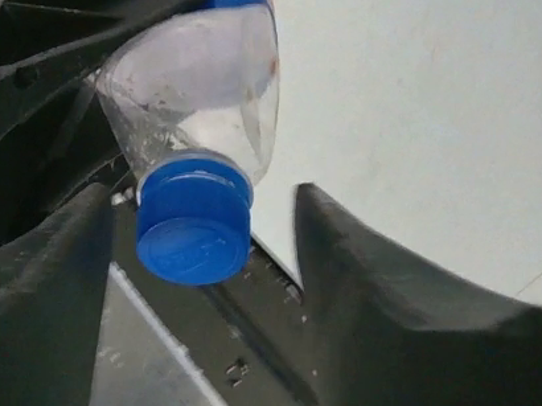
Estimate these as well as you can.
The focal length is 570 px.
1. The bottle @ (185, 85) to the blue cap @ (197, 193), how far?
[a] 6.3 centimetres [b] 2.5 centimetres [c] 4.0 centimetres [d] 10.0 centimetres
c
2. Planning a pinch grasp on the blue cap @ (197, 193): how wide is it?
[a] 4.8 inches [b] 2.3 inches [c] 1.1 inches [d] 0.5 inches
c
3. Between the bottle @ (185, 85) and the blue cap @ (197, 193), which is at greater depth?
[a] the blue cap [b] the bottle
b
